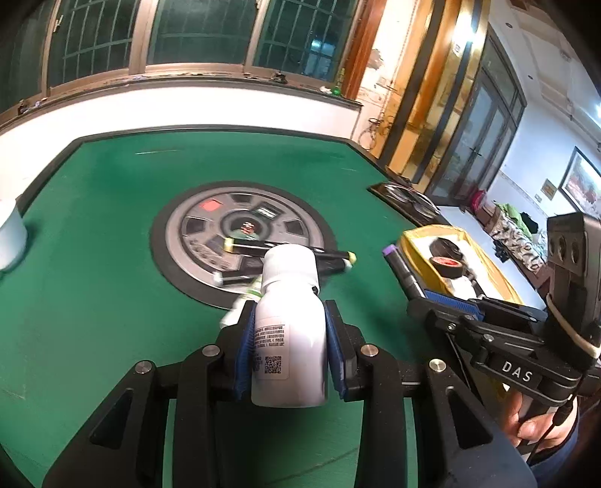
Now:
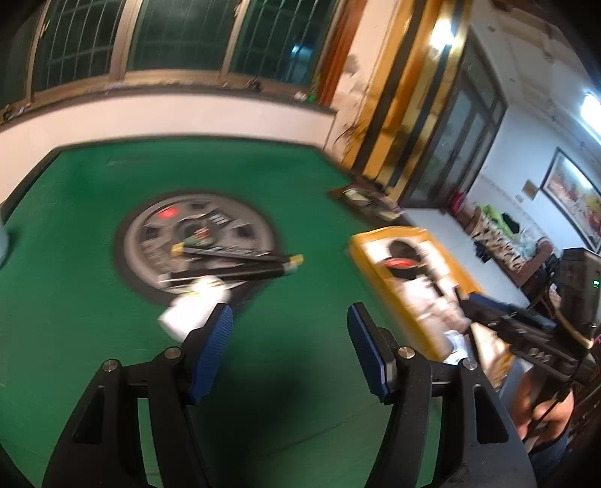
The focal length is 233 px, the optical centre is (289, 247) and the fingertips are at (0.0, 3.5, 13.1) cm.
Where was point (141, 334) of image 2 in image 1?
[190, 339]
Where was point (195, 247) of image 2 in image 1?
[246, 242]
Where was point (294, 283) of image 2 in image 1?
[348, 283]
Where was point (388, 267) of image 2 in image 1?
[434, 266]
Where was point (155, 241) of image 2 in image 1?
[199, 236]
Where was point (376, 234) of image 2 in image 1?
[420, 232]
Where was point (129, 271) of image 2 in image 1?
[173, 269]
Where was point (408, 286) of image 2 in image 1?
[454, 285]
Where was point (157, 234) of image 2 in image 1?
[200, 227]
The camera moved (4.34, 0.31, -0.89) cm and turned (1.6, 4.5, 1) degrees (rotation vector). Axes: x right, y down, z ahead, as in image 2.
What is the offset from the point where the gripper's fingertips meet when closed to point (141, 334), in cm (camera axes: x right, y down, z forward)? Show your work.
Match in image 1: (190, 339)
Lens distortion: too large to triangulate
Depth ≈ 16.9 cm
Right of the camera ≈ -13.3 cm
Down from the camera ≈ 7.9 cm
Offset = (right, down, depth) - fingertips = (-13.3, 7.9, 16.9) - (0.0, 3.5, 13.1) = (-13.3, 4.4, 3.8) cm
Between the fingers? no
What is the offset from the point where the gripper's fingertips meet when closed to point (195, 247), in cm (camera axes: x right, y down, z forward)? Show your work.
Match in image 1: (246, 242)
Lens distortion: too large to triangulate
Depth ≈ 25.0 cm
Right of the camera ≈ -10.6 cm
Down from the camera ≈ -0.1 cm
Offset = (right, down, depth) - fingertips = (-10.6, -0.1, 25.0) - (0.0, 3.5, 13.1) = (-10.6, -3.6, 11.9) cm
Between the fingers? no
